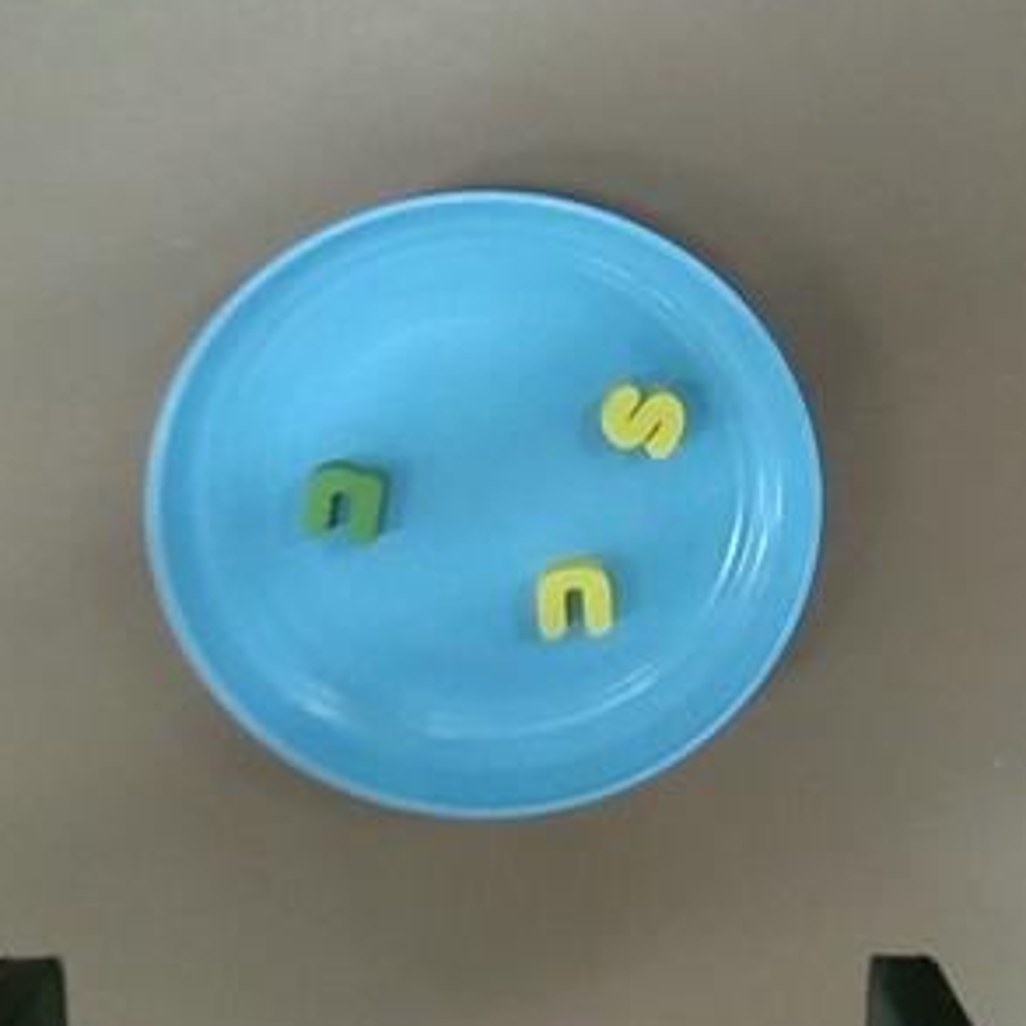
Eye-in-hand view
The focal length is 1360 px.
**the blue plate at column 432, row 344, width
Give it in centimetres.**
around 19.9 centimetres

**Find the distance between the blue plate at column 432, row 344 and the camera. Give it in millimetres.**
around 405 millimetres

